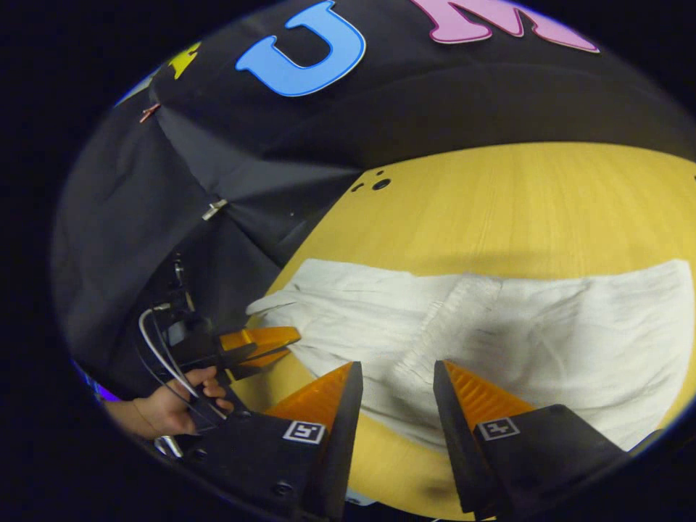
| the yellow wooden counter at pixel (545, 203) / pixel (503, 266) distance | 16.2 cm |
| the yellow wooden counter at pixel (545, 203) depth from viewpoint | 25.9 cm |
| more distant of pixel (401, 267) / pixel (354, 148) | pixel (354, 148) |
